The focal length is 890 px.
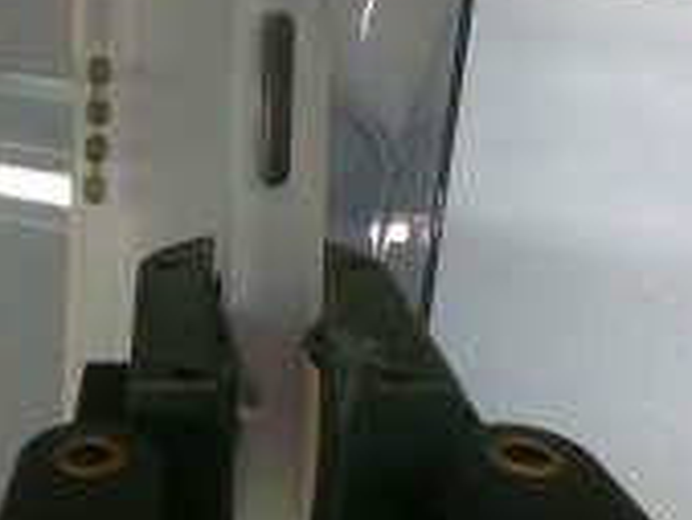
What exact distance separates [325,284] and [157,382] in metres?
0.026

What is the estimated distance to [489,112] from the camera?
0.792 feet

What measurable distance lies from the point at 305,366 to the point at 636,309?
15.8cm

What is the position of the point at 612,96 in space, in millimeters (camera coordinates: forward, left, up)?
(245, -66, 42)

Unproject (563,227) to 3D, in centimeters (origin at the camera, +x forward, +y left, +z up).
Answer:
(23.5, -5.2, 0.8)

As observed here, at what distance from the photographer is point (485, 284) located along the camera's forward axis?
22.9cm

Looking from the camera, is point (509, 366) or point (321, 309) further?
point (509, 366)

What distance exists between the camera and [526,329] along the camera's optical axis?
0.745 ft

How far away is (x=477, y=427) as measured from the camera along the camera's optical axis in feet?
0.261

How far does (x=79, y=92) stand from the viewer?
0.173 metres

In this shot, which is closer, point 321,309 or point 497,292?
point 321,309

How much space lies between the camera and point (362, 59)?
0.794ft

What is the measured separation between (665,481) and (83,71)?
0.159 m

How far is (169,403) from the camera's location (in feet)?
0.250

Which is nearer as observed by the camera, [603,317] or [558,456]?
[558,456]

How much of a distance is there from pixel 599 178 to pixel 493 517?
0.182 metres

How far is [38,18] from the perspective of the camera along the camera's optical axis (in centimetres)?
24.0
